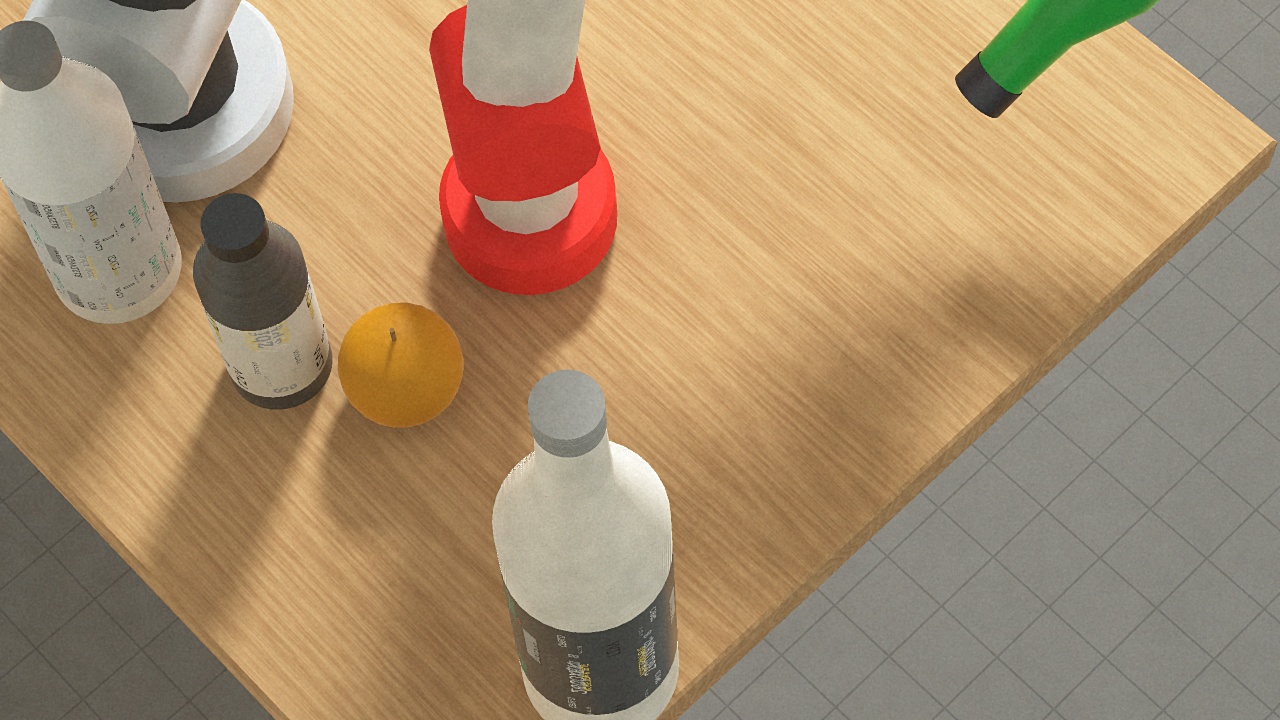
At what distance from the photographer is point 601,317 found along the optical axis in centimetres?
141.8

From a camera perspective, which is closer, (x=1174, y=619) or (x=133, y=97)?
(x=133, y=97)

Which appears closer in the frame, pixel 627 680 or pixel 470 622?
pixel 627 680

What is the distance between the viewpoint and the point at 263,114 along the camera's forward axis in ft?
4.714

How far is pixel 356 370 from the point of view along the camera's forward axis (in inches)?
53.29

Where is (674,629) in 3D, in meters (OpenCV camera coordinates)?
(0.016, 0.124, 1.266)

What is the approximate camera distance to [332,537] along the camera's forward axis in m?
1.369

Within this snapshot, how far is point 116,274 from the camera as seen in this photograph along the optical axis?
1381mm

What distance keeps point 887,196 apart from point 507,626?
0.307 m

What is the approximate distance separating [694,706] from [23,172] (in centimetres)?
85.6

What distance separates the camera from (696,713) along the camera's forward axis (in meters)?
2.002

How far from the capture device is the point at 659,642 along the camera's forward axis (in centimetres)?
124.0

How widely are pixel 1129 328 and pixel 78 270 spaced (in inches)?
39.46

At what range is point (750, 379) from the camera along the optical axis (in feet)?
4.592

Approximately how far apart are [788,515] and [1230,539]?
0.776 m

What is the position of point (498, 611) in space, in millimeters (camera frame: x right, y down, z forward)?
(-69, 123, 1349)

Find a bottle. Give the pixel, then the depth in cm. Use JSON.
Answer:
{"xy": [82, 181], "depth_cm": 129.8}

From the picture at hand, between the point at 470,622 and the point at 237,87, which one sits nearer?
the point at 470,622
